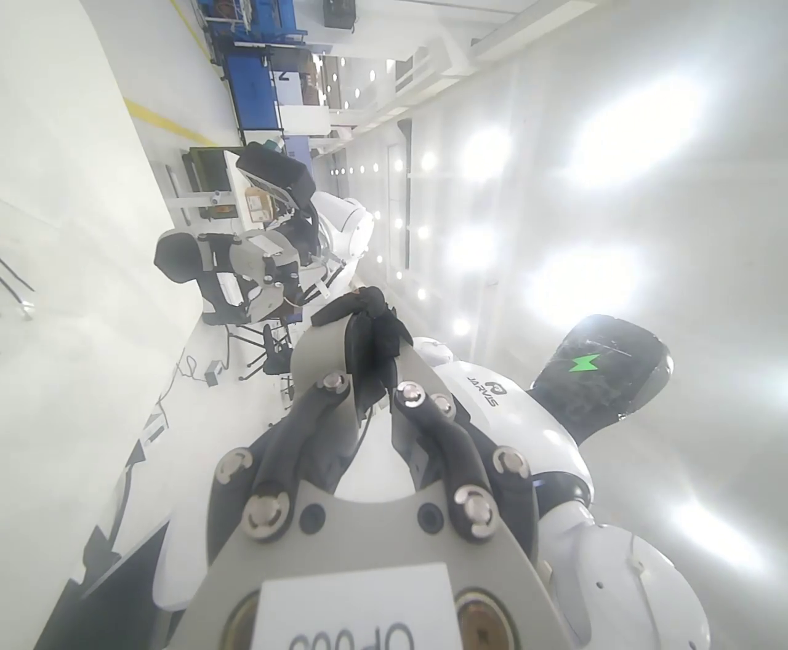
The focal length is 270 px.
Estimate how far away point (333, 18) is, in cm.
503.1
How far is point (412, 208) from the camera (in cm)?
792.7
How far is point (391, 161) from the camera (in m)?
7.513
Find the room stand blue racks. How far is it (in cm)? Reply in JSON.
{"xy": [255, 105], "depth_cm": 561.1}
